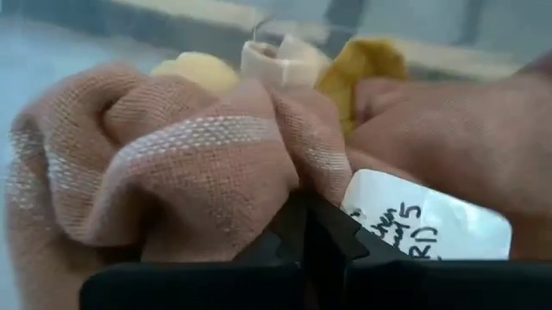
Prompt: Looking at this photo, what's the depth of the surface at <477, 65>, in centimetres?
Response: Maybe 22 centimetres.

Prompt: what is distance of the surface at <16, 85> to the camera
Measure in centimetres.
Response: Roughly 21 centimetres.

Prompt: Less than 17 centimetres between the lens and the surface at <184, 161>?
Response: Yes

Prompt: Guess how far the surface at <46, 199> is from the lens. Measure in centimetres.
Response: About 9 centimetres.

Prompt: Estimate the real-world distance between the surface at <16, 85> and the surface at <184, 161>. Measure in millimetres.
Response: It's about 220 millimetres.

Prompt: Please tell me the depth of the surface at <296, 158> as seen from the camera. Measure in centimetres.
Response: I'd estimate 10 centimetres.

